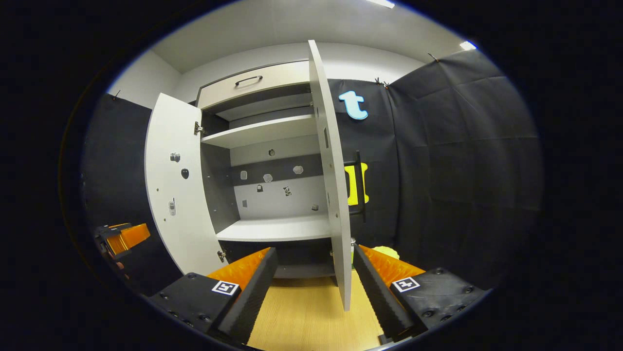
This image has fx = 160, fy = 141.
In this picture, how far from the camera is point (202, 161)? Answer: 52.7 cm or so.
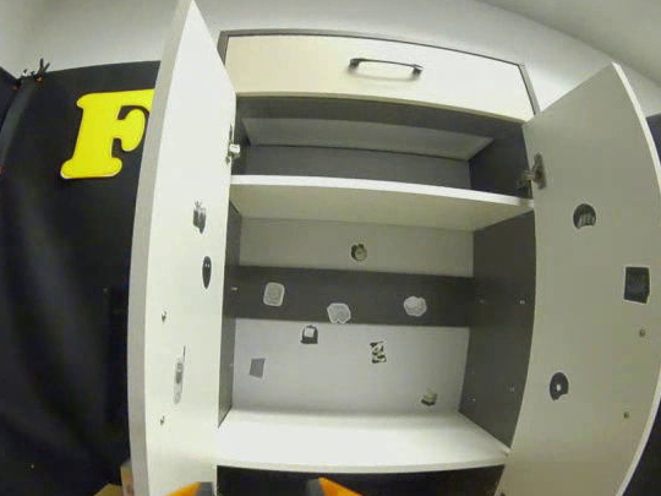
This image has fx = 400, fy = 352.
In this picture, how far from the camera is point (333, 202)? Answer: 62.1 cm or so.
